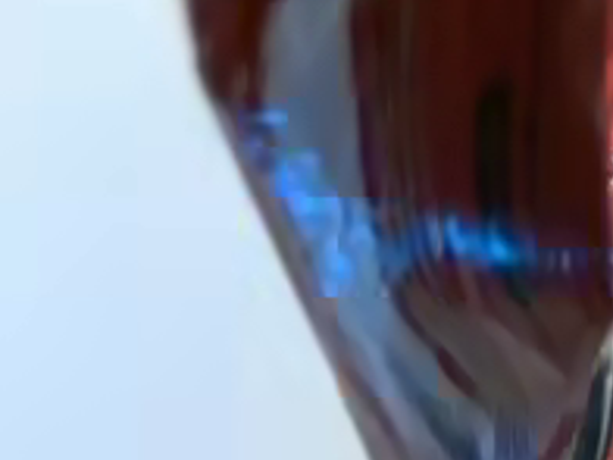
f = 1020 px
1. how far is the point at (233, 370) from the point at (10, 195) in real life
Report lengths in m. Just the number.
0.068
2. If I'm looking through this camera, how far away is the point at (233, 370), in m? Just the number.
0.271
3. Give the depth of the point at (164, 439) relative to the camera. Report lengths in m. Just the number.
0.268
4. The point at (164, 439) is how far from the point at (173, 273), in m? Just the number.
0.042
5. From this vantage point, how far off is the point at (173, 273), in m? Just the number.
0.267
6. What distance is the point at (10, 195) from the camera at, in m? Just the number.
0.258
7. Say how far the point at (117, 107) is from the point at (1, 176). Report lengths in m. Just the number.
0.031
